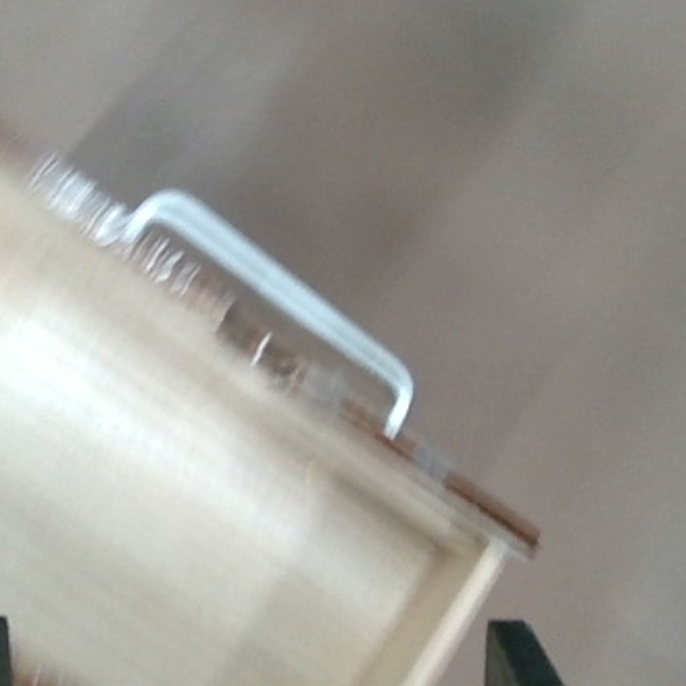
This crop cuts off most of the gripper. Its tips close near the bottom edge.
The arm's lateral step to align the jaws with the tray @ (105, 453) is 8 centimetres left.
In the gripper's forward direction, the gap from the tips to the tray @ (105, 453) measures 23 centimetres.
